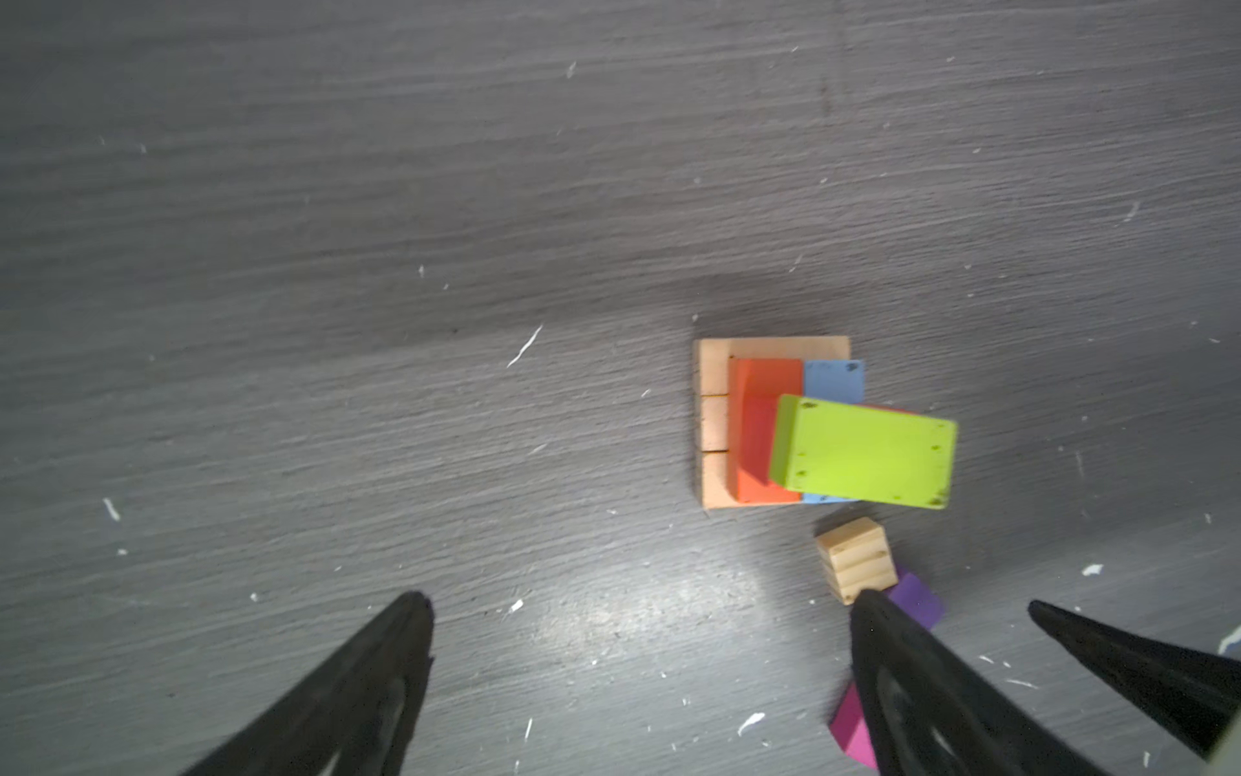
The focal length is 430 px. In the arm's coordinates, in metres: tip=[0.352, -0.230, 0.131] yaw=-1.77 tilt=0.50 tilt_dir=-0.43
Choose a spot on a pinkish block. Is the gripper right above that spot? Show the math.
Pinkish block: pixel (850, 734)
Where the gripper would land: (599, 488)
Gap right in the image ≈ 0.125 m
Gap up in the image ≈ -0.119 m
Image right, in the arm's axes = (cos(yaw), sin(yaw)) = (cos(-1.77), sin(-1.77)) = (-0.198, -0.980)
Image up, in the arm's axes = (-sin(yaw), cos(yaw)) = (0.980, -0.198)
Move = gap right × image right + gap up × image up = 0.125 × (-0.198, -0.980) + (-0.119) × (0.980, -0.198) = (-0.141, -0.099) m
Goal = tip + move = (0.352, -0.230) + (-0.141, -0.099) = (0.211, -0.329) m
Length of the move = √((-0.141)² + (-0.099)²) = 0.172 m
Lined up (within 0.02 m)? 0.172 ≥ 0.02, so no
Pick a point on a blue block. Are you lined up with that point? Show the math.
Blue block: pixel (834, 381)
Where the gripper would land: (599, 488)
Gap right in the image ≈ 0.104 m
Gap up in the image ≈ 0.047 m
Image right, in the arm's axes = (cos(yaw), sin(yaw)) = (cos(-1.77), sin(-1.77)) = (-0.198, -0.980)
Image up, in the arm's axes = (-sin(yaw), cos(yaw)) = (0.980, -0.198)
Move = gap right × image right + gap up × image up = 0.104 × (-0.198, -0.980) + 0.047 × (0.980, -0.198) = (0.025, -0.111) m
Goal = tip + move = (0.352, -0.230) + (0.025, -0.111) = (0.377, -0.341) m
Length of the move = √(0.025² + (-0.111)²) = 0.114 m
Lined up (within 0.02 m)? 0.114 ≥ 0.02, so no
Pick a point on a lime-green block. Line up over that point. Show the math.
Lime-green block: pixel (850, 451)
Where the gripper would land: (599, 488)
Gap right in the image ≈ 0.082 m
Gap up in the image ≈ 0.026 m
Image right, in the arm's axes = (cos(yaw), sin(yaw)) = (cos(-1.77), sin(-1.77)) = (-0.198, -0.980)
Image up, in the arm's axes = (-sin(yaw), cos(yaw)) = (0.980, -0.198)
Move = gap right × image right + gap up × image up = 0.082 × (-0.198, -0.980) + 0.026 × (0.980, -0.198) = (0.009, -0.086) m
Goal = tip + move = (0.352, -0.230) + (0.009, -0.086) = (0.361, -0.316) m
Length of the move = √(0.009² + (-0.086)²) = 0.086 m
Lined up to begin with (within 0.02 m)? 0.086 ≥ 0.02, so no
